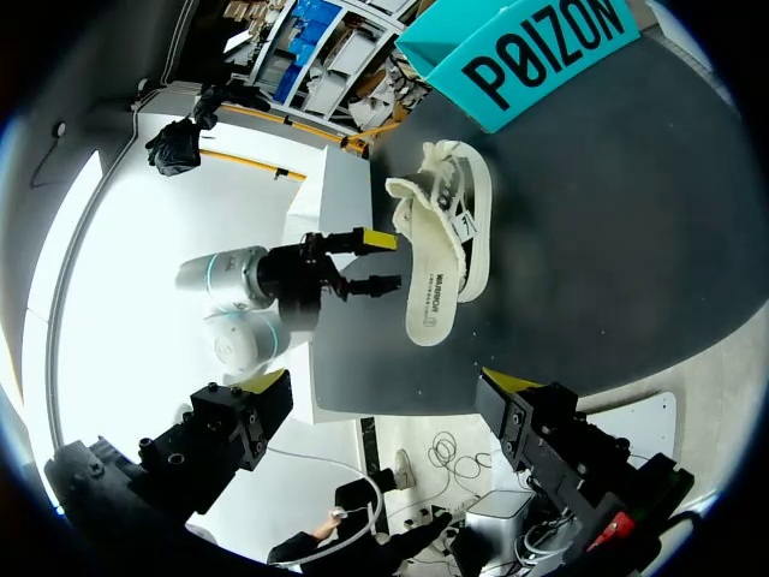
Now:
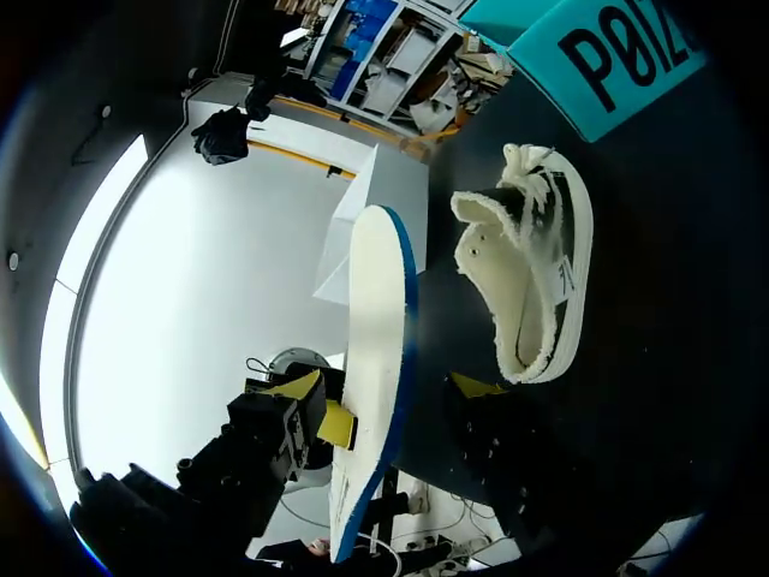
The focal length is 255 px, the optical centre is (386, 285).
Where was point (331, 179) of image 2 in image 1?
[278, 181]
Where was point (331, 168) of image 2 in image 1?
[278, 171]
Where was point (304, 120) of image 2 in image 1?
[250, 126]
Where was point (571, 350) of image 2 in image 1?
[483, 273]
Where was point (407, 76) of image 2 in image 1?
[347, 76]
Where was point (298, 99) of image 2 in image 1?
[243, 105]
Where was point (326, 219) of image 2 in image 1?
[279, 217]
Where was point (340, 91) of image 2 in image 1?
[283, 95]
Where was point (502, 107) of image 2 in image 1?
[426, 111]
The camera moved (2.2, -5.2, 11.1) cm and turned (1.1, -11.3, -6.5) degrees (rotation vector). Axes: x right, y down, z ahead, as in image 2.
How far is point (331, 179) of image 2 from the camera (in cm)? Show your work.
Same point in image 1: (278, 181)
Lens distortion: too large to triangulate
Depth ≈ 185.7 cm
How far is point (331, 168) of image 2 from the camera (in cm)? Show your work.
Same point in image 1: (278, 171)
Lens distortion: too large to triangulate
Depth ≈ 138.9 cm
